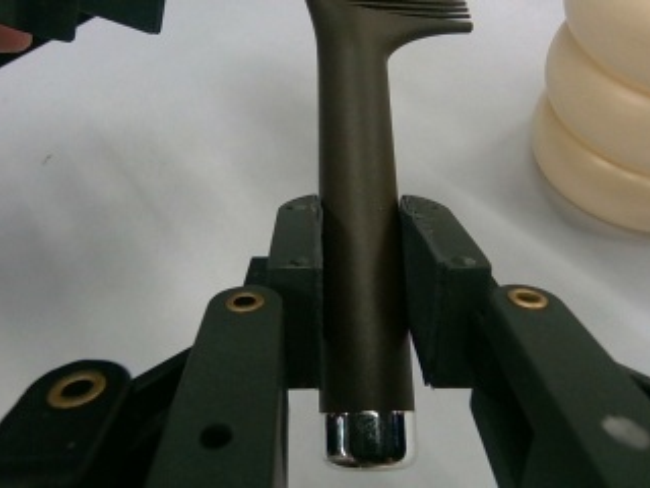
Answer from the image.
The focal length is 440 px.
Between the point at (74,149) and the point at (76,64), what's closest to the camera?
the point at (74,149)

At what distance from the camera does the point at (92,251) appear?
240 millimetres

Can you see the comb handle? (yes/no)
yes

